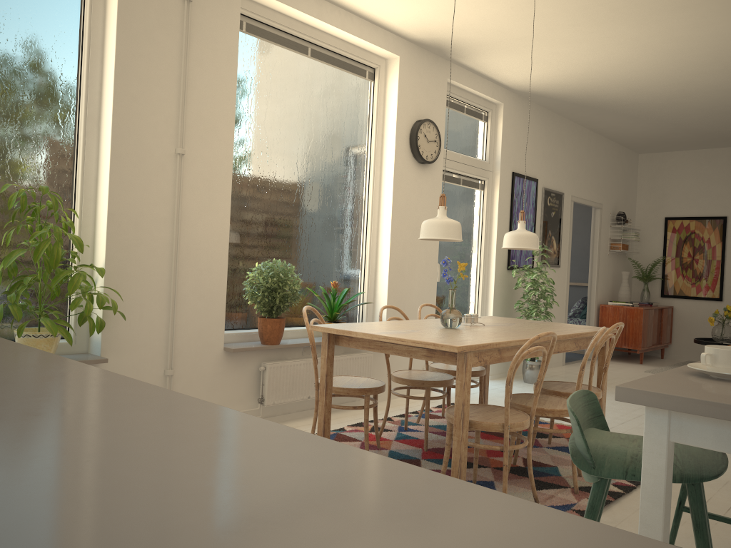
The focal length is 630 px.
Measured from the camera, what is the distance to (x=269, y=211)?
170 inches

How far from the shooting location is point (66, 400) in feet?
1.93

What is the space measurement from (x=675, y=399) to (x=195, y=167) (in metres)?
3.08

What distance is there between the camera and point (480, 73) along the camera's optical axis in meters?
5.85

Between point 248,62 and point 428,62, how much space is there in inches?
70.4

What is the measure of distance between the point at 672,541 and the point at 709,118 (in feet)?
19.7

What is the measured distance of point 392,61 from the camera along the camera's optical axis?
508 centimetres

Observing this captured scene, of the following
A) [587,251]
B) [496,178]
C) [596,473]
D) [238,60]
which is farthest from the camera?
[587,251]

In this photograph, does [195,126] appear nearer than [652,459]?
No

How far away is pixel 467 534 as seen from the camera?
0.33 meters

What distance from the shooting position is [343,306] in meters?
4.42

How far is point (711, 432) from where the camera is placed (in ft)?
3.89

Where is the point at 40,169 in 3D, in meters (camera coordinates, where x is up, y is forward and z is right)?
(0.51, 3.21, -1.65)

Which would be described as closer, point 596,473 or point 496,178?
point 596,473

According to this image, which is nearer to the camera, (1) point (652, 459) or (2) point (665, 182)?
(1) point (652, 459)

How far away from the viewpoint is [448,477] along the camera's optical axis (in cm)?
43

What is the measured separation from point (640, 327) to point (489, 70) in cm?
405

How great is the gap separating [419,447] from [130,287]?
1888 mm

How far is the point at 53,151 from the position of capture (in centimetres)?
325

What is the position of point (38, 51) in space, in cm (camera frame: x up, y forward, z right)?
(110, 317, -164)

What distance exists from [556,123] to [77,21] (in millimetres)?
5328

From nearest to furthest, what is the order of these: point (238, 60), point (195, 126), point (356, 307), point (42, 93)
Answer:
point (42, 93) → point (195, 126) → point (238, 60) → point (356, 307)

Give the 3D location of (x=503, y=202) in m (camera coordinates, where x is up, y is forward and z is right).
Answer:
(0.67, 6.35, 1.39)
